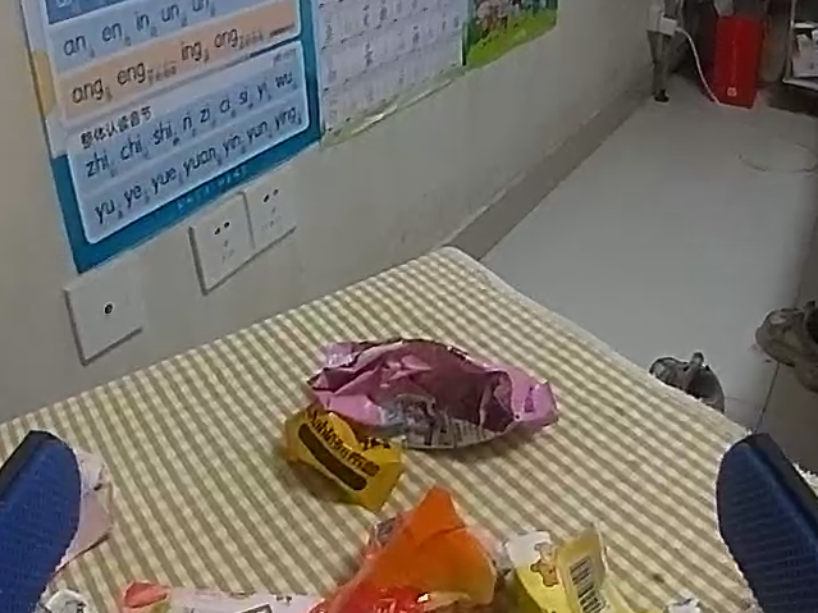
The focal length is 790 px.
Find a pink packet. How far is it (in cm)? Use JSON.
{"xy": [421, 393], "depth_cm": 43.7}
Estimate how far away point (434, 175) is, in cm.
130.8
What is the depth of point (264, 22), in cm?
88.2
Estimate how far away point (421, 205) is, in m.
1.302
